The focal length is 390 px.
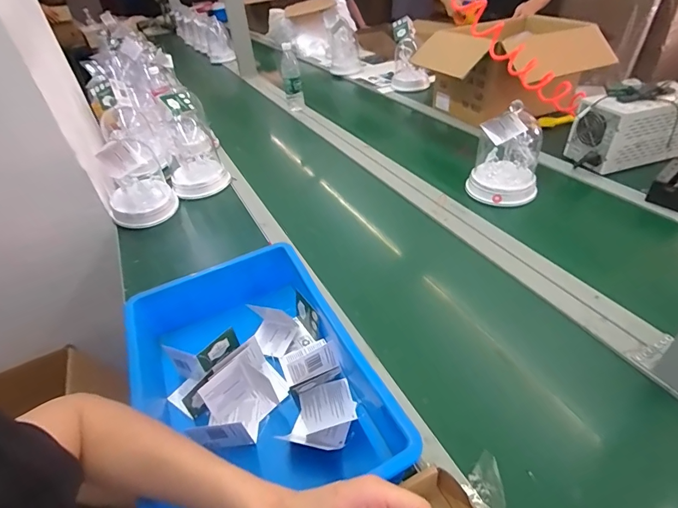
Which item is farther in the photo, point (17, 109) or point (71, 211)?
point (71, 211)

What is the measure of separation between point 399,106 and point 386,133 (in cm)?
19.0

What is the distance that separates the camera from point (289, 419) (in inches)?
20.10

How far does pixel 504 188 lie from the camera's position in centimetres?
85.5

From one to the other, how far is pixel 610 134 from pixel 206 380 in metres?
0.955

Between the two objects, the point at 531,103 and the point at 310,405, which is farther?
the point at 531,103

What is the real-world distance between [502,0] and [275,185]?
146.6 centimetres

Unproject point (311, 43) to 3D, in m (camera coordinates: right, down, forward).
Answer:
(-0.152, -1.183, 2.161)

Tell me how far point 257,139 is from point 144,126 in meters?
1.004

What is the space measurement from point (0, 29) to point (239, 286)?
1.902 ft

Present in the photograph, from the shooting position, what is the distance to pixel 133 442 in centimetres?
34.4

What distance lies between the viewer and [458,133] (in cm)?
127.7

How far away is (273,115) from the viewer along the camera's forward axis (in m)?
2.135

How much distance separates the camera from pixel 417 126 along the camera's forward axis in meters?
1.556

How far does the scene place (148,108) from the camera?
1.256 m

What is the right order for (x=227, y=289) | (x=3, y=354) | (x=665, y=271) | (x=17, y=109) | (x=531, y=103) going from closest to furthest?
(x=227, y=289) < (x=17, y=109) < (x=665, y=271) < (x=3, y=354) < (x=531, y=103)

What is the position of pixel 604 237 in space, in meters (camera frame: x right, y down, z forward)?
(0.663, -0.040, 0.964)

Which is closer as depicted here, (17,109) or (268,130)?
(17,109)

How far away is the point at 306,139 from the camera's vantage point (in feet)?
6.674

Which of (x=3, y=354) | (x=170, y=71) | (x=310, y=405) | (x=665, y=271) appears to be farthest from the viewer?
(x=170, y=71)

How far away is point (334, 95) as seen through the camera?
193.8cm

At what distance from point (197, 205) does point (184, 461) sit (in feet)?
2.450

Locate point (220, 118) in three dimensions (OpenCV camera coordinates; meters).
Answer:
(-0.675, -0.775, 2.192)
